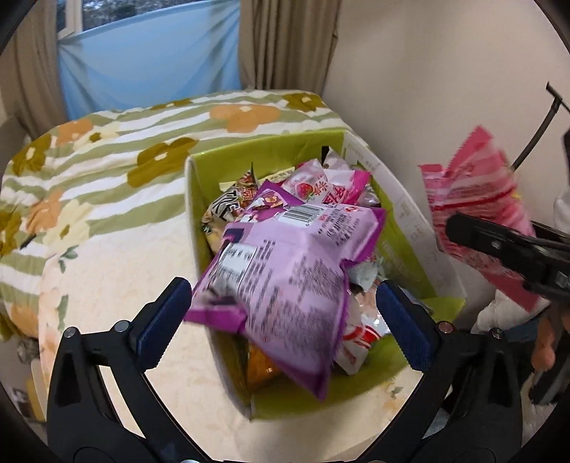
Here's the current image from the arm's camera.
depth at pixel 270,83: 120.0 centimeters
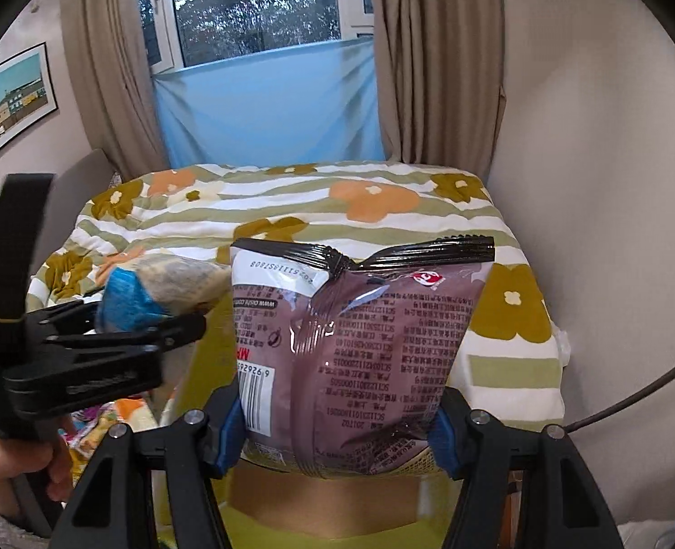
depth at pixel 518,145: 85.9 centimeters
